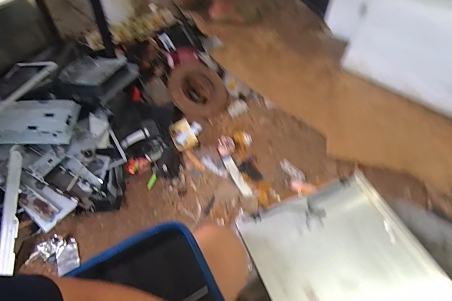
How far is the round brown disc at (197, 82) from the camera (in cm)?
124.9
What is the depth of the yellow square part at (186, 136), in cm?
115.5
